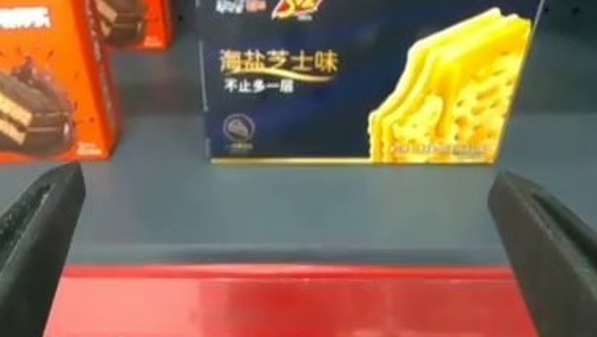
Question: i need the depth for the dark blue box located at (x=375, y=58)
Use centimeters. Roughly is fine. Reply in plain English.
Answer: The z-distance from the camera to the dark blue box located at (x=375, y=58) is 26 centimeters.

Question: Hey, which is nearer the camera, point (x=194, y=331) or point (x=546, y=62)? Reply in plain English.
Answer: The nearer to the camera, of point (x=194, y=331) and point (x=546, y=62), is point (x=194, y=331).

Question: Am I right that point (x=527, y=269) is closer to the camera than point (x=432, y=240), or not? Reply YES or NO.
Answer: YES

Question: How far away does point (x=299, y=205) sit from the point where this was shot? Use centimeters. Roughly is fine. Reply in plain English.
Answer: The camera is separated from point (x=299, y=205) by 26 centimeters.

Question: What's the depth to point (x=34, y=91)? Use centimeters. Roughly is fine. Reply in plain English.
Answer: The range from the camera to point (x=34, y=91) is 26 centimeters.

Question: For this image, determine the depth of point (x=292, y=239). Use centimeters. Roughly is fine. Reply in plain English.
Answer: Point (x=292, y=239) is at a depth of 24 centimeters.

